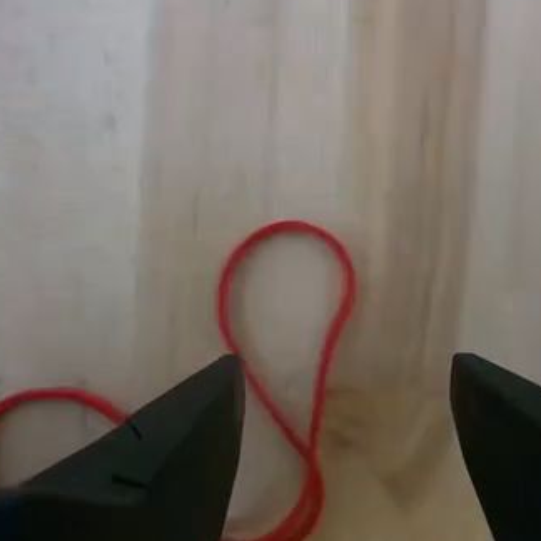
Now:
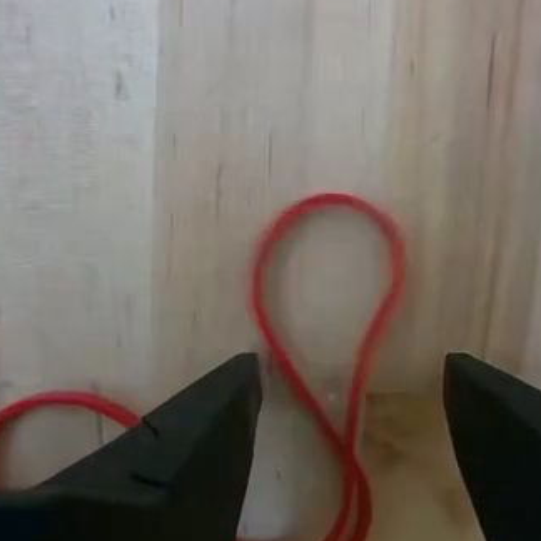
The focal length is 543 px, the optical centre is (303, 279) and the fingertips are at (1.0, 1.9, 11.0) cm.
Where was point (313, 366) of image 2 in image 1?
[272, 367]
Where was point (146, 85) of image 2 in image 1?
[134, 121]
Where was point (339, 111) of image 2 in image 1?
[300, 148]
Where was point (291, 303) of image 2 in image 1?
[253, 313]
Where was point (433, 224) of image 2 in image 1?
[377, 246]
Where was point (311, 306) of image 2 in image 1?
[271, 316]
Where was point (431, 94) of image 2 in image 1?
[376, 137]
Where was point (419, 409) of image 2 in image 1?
[366, 403]
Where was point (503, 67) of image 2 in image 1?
[435, 113]
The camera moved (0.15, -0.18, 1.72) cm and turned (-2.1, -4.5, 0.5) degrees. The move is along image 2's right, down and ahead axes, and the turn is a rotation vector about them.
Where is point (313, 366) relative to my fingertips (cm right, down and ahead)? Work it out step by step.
Same point in image 1: (272, 367)
Lens distortion: small
Corrected for the turn = (272, 367) rotated by (2.1, 4.5, -0.5) degrees = (315, 347)
Shift in y = 347 − 366 = -19 px
Pixels from centre = 347 − 279 = 68 px
Depth = (focal length × move down − pixels from centre × move ahead) ÷ shift = (543 × (-0.18) − 68 × 1.72) ÷ (-19) = (-97.74 − 116.96) ÷ (-19) = -214.7 ÷ (-19) = 11.3 cm
Right of the camera = (x − centre x) × depth ÷ focal length = (313 − 303) × 11.3 ÷ 543 = 0.2 cm
Down from the camera = (y − centre y) × depth ÷ focal length = (366 − 279) × 11.3 ÷ 543 = 1.8 cm
From the fingertips = (right, down, depth) − fingertips = (0.2, 1.8, 11.3) − (1.0, 1.9, 11.0) = (-0.8, -0.1, 0.3) cm
Between the fingers? yes
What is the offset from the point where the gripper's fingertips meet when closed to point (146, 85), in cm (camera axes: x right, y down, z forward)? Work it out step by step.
Same point in image 1: (134, 121)
Lens distortion: small
Corrected for the turn = (134, 121) rotated by (2.1, 4.5, -0.5) degrees = (177, 104)
Shift in x = 177 − 146 = 31 px
Pixels from centre = 177 − 303 = -126 px
Depth = (focal length × move right − pixels from centre × move ahead) ÷ shift = (543 × 0.15 − (-126) × 1.72) ÷ 31 = (81.45 − (-216.72)) ÷ 31 = 298.17 ÷ 31 = 9.6 cm
Right of the camera = (x − centre x) × depth ÷ focal length = (146 − 303) × 9.6 ÷ 543 = -2.8 cm
Down from the camera = (y − centre y) × depth ÷ focal length = (85 − 279) × 9.6 ÷ 543 = -3.4 cm
From the fingertips = (right, down, depth) − fingertips = (-2.8, -3.4, 9.6) − (1.0, 1.9, 11.0) = (-3.8, -5.3, -1.4) cm
Between the fingers? no
